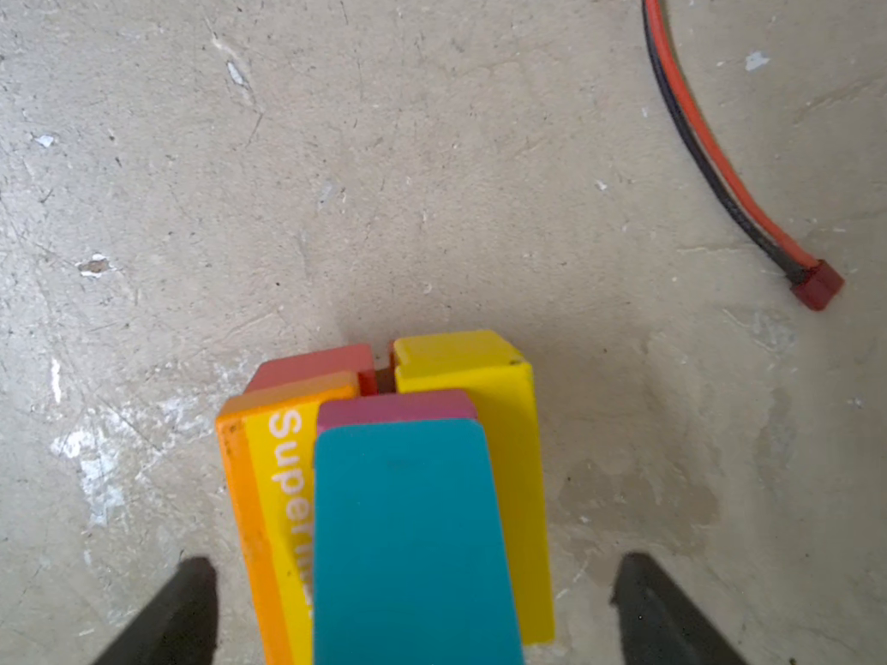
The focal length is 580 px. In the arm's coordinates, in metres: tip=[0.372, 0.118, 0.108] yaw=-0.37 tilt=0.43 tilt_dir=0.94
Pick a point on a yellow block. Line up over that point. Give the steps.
Yellow block: at (475, 363)
Where the gripper would land: (406, 593)
Offset right in the image ≈ 0.019 m
Offset up in the image ≈ 0.029 m
Image right, in the arm's axes = (cos(yaw), sin(yaw)) = (cos(-0.37), sin(-0.37)) = (0.932, -0.362)
Image up, in the arm's axes = (-sin(yaw), cos(yaw)) = (0.362, 0.932)
Move = offset right × image right + offset up × image up = 0.019 × (0.932, -0.362) + 0.029 × (0.362, 0.932) = (0.028, 0.020) m
Goal = tip + move = (0.372, 0.118) + (0.028, 0.020) = (0.400, 0.138) m
Length of the move = √(0.028² + 0.020²) = 0.034 m
Already lined up (within 0.02 m)? 0.034 ≥ 0.02, so no
